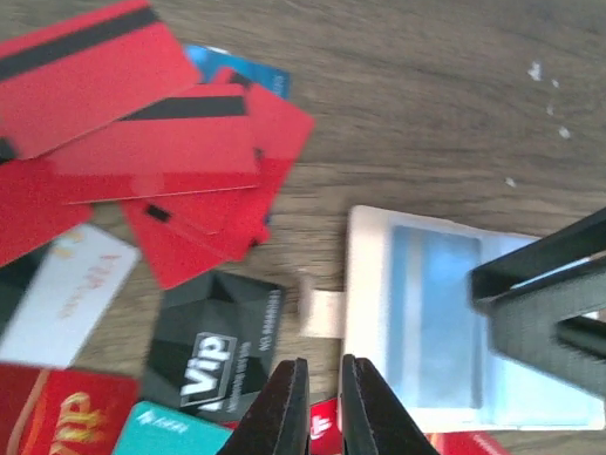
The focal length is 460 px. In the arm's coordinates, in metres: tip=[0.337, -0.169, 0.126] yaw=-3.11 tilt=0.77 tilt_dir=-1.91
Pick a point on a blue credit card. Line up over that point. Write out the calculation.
Blue credit card: pixel (210, 59)
Where the gripper would land: (239, 367)
Error right in the image: about -0.020 m
Error up in the image: about 0.147 m
Image right, in the arm's axes = (cos(yaw), sin(yaw)) = (cos(-3.11), sin(-3.11)) = (-1.000, -0.032)
Image up, in the arm's axes = (-sin(yaw), cos(yaw)) = (0.032, -1.000)
Move = error right * image right + error up * image up = -0.020 * (-1.000, -0.032) + 0.147 * (0.032, -1.000) = (0.025, -0.146) m
New position = tip + move = (0.337, -0.169) + (0.025, -0.146) = (0.362, -0.315) m
Distance to move = sqrt(0.025^2 + (-0.146)^2) = 0.148 m
Lined up before the move (within 0.02 m)? 0.148 >= 0.02, so no
